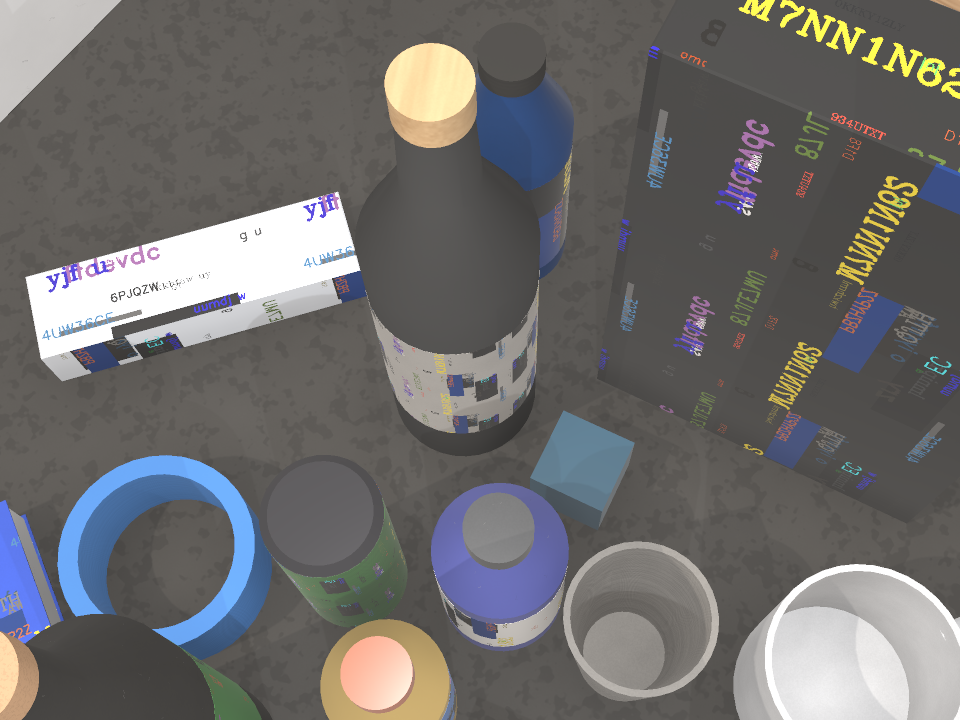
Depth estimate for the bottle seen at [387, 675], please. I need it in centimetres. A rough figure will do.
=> Approximately 55 cm.
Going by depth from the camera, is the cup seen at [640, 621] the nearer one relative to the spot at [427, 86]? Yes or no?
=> No
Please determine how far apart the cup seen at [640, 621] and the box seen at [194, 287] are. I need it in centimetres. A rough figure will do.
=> I get 29 cm.
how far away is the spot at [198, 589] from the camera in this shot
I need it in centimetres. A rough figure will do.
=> It's 68 cm away.
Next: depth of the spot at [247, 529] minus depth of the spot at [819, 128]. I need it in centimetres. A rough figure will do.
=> Around 22 cm deeper.
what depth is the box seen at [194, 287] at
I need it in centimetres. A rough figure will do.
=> Depth: 71 cm.
